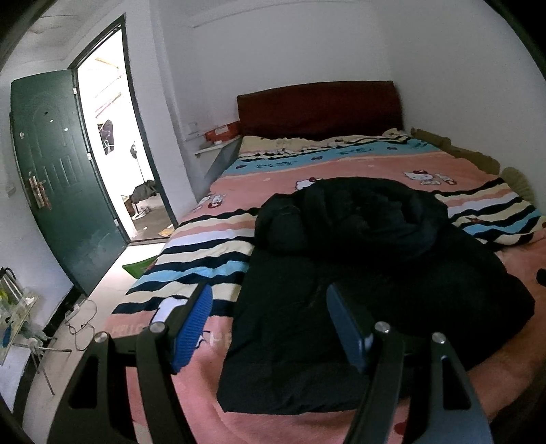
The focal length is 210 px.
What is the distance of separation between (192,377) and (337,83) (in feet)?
6.645

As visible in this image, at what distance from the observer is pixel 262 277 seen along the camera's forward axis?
37.4cm

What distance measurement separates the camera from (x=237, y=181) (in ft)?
3.538

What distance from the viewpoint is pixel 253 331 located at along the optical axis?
0.872 feet

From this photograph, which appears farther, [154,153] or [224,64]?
[224,64]

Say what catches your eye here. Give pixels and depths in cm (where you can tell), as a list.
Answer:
- dark red headboard [317, 106]: 151.2 cm
- open green door [61, 178]

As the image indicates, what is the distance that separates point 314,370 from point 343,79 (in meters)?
2.053

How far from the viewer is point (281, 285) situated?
0.340m

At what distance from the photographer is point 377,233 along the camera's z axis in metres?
0.299

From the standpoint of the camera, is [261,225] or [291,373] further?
[261,225]

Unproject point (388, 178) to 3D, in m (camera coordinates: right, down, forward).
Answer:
(0.521, -0.230, 0.804)

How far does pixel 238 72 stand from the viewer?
1.519 m

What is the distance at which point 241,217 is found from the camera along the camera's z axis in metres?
0.673

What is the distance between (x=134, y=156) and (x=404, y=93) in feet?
10.337

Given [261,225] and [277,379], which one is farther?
[261,225]

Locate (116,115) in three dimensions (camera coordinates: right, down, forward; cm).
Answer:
(-211.9, -158.4, 198.0)

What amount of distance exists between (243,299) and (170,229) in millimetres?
1886

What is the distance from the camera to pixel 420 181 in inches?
28.44
